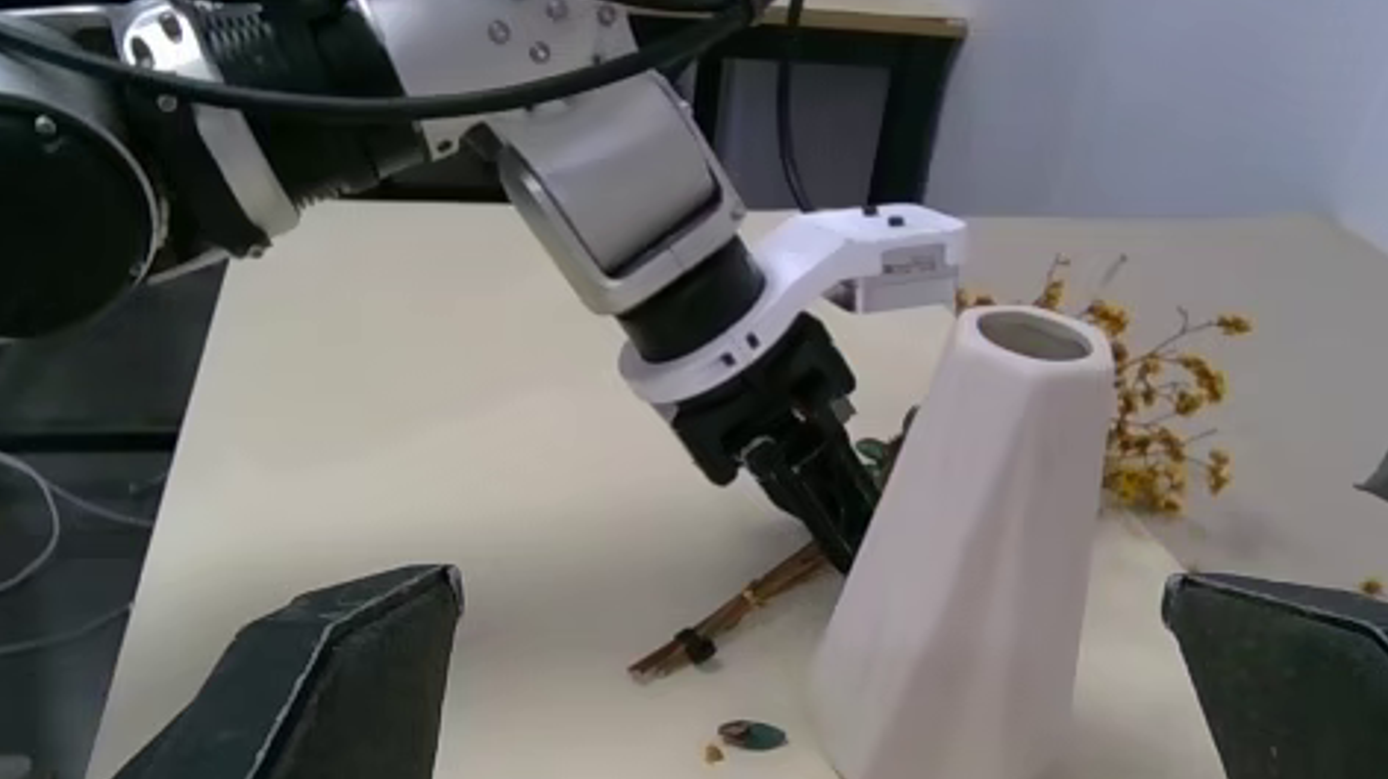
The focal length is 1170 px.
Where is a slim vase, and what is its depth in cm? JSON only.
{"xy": [977, 559], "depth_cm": 30.1}
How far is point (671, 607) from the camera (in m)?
0.419
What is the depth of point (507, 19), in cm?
30.9
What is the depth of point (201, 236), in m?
0.311
